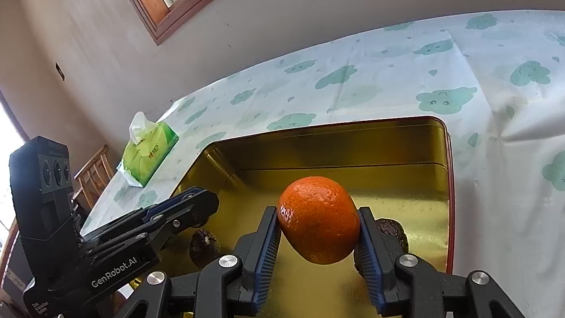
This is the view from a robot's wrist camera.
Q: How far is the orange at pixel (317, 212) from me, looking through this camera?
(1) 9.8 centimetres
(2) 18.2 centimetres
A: 1
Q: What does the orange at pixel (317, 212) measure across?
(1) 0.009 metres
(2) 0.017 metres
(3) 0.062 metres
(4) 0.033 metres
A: 4
